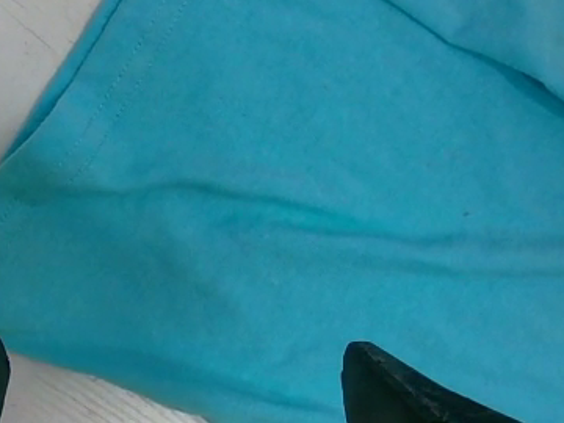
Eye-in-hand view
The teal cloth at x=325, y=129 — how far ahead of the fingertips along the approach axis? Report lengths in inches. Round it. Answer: 4 in
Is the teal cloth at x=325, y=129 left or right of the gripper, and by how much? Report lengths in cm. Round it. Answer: Right by 5 cm
